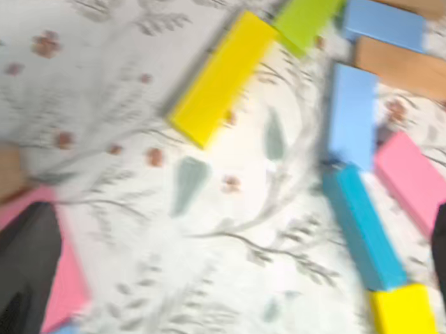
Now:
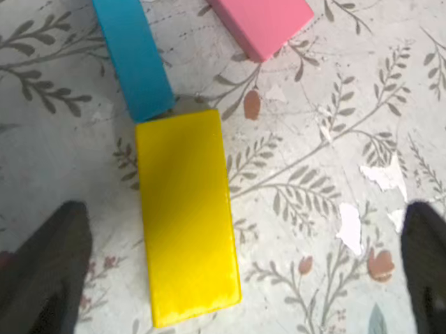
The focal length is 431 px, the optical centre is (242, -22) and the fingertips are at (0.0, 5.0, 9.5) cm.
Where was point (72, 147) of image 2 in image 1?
[332, 309]
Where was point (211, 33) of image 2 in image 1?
[402, 225]
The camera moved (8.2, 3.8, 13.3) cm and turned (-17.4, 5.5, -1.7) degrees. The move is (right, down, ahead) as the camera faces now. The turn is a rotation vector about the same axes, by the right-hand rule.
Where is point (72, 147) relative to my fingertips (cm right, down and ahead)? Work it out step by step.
Match in image 1: (332, 309)
Lens distortion: small
Without the rotation = (332, 309) rotated by (17.4, -5.5, 1.7) degrees = (272, 135)
Disparity in x = 272 − 72 = 200 px
Pixels from centre = 272 − 242 = 30 px
Depth = (focal length × move right − pixels from centre × move ahead) ÷ disparity = (431 × 8.2 − 30 × 13.3) ÷ 200 = (3534.2 − 399) ÷ 200 = 3135.2 ÷ 200 = 15.7 cm
Right of the camera ≈ -6.2 cm
Down from the camera ≈ 5.8 cm
From the fingertips = (right, down, depth) − fingertips = (-6.2, 5.8, 15.7) − (0.0, 5.0, 9.5) = (-6.2, 0.8, 6.2) cm
If I closed now, would that point be between the fingertips? no
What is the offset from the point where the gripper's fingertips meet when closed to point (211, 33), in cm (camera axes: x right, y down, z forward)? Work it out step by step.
Match in image 1: (402, 225)
Lens distortion: small
Without the rotation = (402, 225) rotated by (17.4, -5.5, 1.7) degrees = (337, 72)
Disparity in x = 337 − 211 = 126 px
Pixels from centre = 337 − 242 = 95 px
Depth = (focal length × move right − pixels from centre × move ahead) ÷ disparity = (431 × 8.2 − 95 × 13.3) ÷ 126 = (3534.2 − 1263.5) ÷ 126 = 2270.7 ÷ 126 = 18.0 cm
Right of the camera = (x − centre x) × depth ÷ focal length = (211 − 242) × 18.0 ÷ 431 = -1.3 cm
Down from the camera = (y − centre y) × depth ÷ focal length = (33 − (-22)) × 18.0 ÷ 431 = 2.3 cm
From the fingertips = (right, down, depth) − fingertips = (-1.3, 2.3, 18.0) − (0.0, 5.0, 9.5) = (-1.3, -2.7, 8.5) cm
If I closed now, would that point be between the fingertips? no
